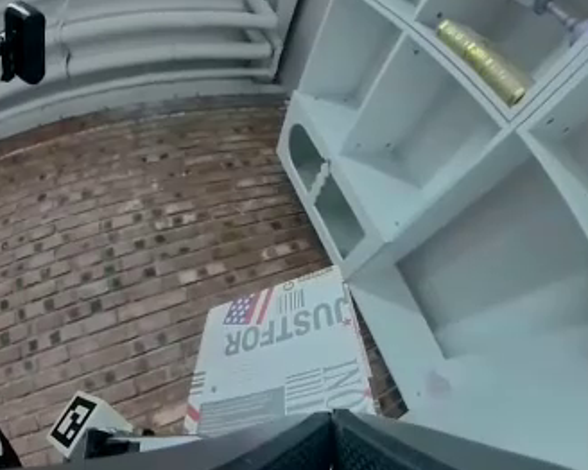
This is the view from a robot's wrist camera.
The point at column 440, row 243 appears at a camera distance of 850 mm.
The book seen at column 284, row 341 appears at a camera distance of 225 mm.
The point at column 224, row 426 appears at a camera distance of 182 mm.
